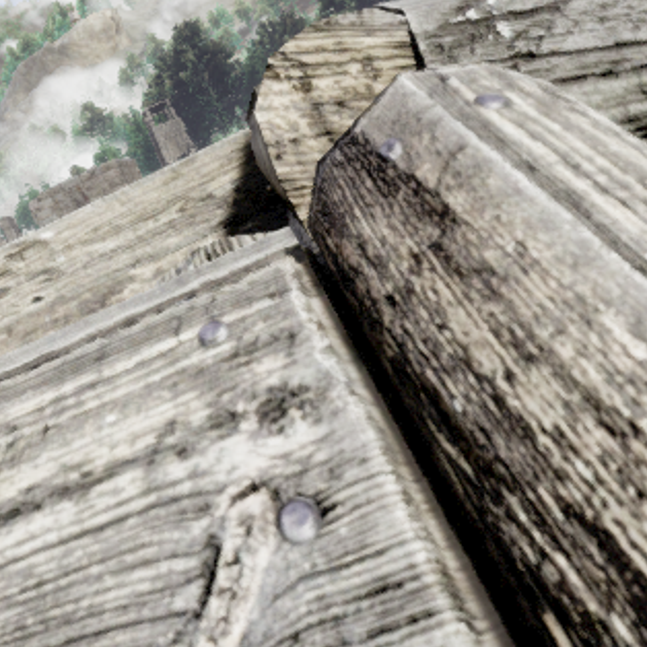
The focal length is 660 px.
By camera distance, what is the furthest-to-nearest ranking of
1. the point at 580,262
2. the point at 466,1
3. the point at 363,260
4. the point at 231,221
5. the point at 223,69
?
the point at 223,69, the point at 231,221, the point at 466,1, the point at 363,260, the point at 580,262

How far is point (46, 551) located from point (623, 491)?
0.57 m

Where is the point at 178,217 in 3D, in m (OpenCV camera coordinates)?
(-0.76, -0.56, 3.32)

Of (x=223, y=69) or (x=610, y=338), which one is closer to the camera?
(x=610, y=338)

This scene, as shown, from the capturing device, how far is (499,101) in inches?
30.4

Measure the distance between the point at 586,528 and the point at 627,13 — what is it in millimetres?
895

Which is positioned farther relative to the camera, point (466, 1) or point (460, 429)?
point (466, 1)

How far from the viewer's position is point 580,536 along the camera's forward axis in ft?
1.69

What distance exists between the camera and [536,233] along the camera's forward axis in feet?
2.06

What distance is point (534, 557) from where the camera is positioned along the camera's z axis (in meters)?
0.56

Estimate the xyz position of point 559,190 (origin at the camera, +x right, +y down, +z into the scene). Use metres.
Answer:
(0.22, -0.13, 0.64)

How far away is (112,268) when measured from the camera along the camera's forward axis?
11.0 feet

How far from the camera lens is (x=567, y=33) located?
1048mm

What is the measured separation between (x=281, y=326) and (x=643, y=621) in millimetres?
481

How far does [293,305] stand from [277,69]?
45 cm

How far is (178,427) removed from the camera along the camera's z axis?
78cm

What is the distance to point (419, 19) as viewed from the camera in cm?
104

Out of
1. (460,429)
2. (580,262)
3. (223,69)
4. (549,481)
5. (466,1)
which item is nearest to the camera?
(549,481)

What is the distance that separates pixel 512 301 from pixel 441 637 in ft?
0.92

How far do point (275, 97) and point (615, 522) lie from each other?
2.65ft

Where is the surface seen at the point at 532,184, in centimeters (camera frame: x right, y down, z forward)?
(20, -14, 65)

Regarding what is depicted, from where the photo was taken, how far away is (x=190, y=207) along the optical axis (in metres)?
3.31

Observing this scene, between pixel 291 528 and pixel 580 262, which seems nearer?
pixel 580 262
